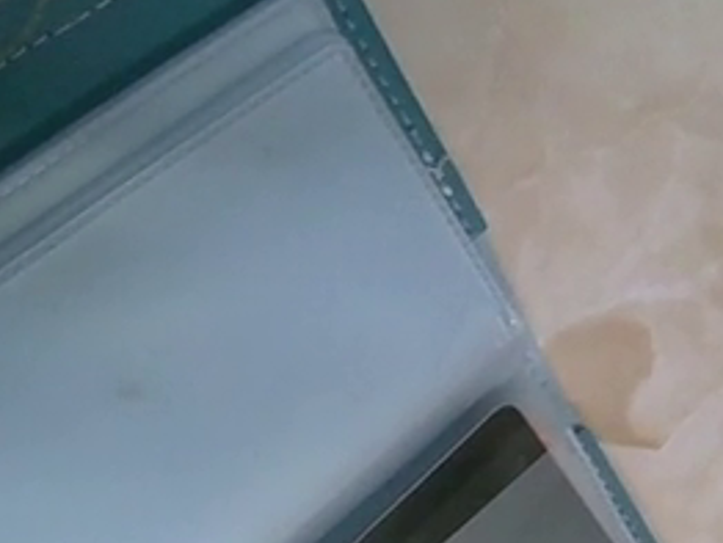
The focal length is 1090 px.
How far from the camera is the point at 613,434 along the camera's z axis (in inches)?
7.71

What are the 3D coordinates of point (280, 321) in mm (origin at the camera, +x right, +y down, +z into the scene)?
(-10, 7, 150)

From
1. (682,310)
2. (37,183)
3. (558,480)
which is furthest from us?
(682,310)

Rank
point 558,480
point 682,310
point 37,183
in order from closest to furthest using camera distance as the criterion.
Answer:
point 37,183, point 558,480, point 682,310

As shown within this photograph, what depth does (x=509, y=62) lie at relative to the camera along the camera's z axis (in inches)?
6.97

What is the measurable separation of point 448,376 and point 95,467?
51mm

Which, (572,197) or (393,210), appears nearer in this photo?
(393,210)

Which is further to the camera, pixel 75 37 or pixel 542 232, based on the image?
pixel 542 232

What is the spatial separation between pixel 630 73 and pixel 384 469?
82 millimetres

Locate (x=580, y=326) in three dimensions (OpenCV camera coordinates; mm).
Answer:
(39, 10, 189)

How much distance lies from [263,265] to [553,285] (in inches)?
2.31

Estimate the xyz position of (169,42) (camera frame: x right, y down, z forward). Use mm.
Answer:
(-23, -28, 145)

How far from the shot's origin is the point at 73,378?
14.2 cm

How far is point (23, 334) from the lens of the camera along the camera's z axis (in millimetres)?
139

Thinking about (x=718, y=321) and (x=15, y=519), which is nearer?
(x=15, y=519)

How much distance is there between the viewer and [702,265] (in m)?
0.200

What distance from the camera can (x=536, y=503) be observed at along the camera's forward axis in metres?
0.175

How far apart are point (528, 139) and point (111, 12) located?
0.229 ft

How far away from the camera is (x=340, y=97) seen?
0.151 meters

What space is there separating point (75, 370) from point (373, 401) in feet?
0.132

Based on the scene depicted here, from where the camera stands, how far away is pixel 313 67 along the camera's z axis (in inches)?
5.88

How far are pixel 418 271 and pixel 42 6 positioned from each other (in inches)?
2.28

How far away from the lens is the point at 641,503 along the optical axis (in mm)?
201
